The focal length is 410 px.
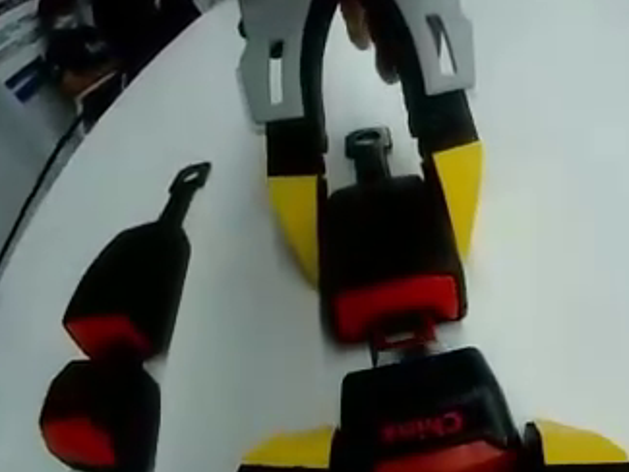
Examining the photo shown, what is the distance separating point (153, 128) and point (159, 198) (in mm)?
150

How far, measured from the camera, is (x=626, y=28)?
350 mm

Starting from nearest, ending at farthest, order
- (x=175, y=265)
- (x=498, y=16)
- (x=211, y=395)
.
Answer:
(x=211, y=395), (x=175, y=265), (x=498, y=16)

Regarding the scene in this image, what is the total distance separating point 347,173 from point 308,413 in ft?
0.460

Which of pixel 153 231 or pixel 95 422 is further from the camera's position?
pixel 153 231

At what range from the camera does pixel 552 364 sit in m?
0.120

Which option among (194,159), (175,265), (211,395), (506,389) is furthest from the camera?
(194,159)

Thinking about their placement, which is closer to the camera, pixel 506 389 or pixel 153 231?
pixel 506 389

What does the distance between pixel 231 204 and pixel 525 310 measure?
0.572 feet

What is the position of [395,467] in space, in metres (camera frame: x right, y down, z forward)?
(0.018, 0.060, 0.092)

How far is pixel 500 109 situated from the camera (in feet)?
0.820

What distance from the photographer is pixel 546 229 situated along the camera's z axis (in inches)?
6.47

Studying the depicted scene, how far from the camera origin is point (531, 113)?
0.238 metres

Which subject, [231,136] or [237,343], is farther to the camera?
[231,136]

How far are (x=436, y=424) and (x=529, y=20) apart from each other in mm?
490

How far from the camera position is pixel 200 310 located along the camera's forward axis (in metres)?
0.188

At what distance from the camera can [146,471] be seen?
13.1cm

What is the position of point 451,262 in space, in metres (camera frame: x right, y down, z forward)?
(0.047, 0.009, 0.136)

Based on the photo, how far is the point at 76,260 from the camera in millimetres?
258

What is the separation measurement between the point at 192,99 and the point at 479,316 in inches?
15.14

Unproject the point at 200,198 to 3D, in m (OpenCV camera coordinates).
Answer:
(-0.076, -0.024, 0.261)

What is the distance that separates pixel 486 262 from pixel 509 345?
0.137 feet

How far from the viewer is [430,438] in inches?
3.72
